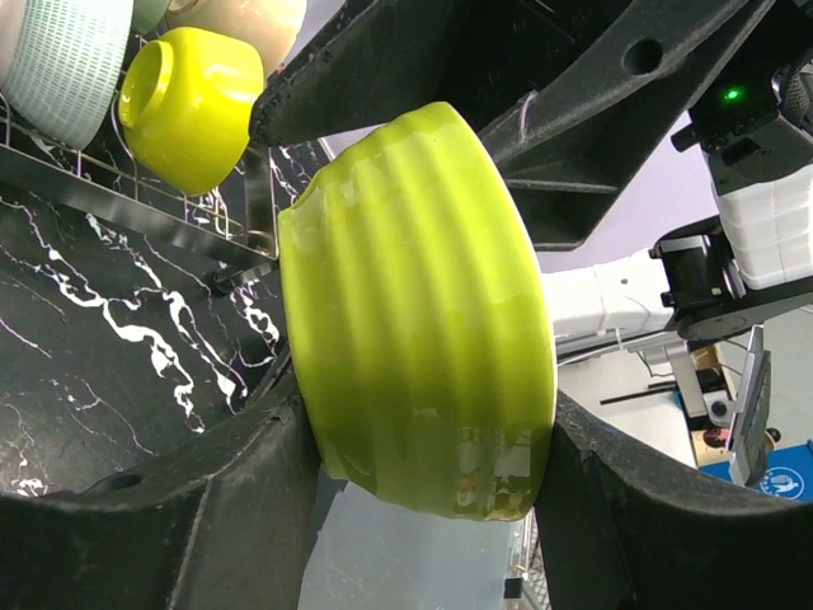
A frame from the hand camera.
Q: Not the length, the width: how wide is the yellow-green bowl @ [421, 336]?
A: Around 5.3 cm across.
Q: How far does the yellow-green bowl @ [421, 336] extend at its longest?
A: Estimated 9.1 cm.
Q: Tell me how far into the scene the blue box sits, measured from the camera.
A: Close to 222.8 cm.
